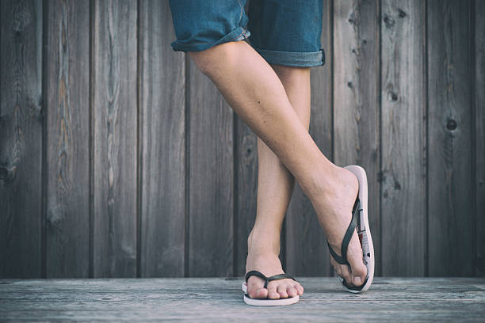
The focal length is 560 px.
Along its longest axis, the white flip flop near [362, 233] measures 0.28 meters.
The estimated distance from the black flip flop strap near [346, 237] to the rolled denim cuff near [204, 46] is 0.50 meters.
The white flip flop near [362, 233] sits 1.24 meters from the camera.
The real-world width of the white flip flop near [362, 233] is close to 0.10 meters.
